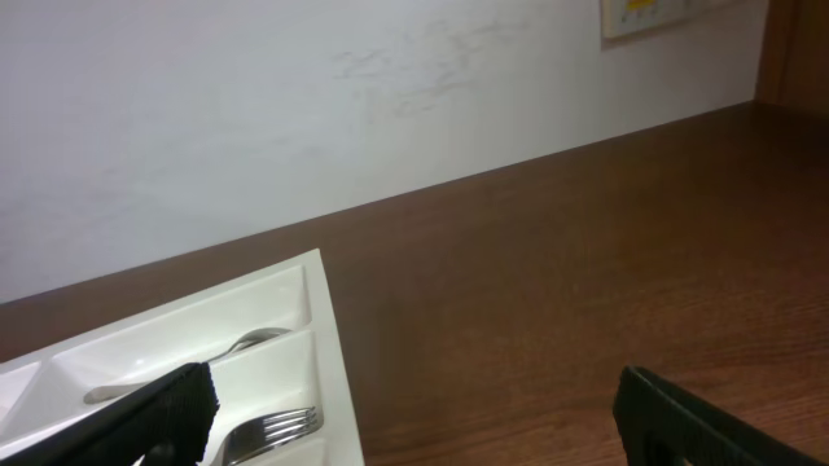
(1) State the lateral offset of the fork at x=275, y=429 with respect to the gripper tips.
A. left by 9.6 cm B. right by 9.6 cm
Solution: A. left by 9.6 cm
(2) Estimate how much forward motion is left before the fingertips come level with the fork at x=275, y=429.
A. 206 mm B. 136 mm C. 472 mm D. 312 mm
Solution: B. 136 mm
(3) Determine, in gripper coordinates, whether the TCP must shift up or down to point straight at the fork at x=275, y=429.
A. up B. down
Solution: B. down
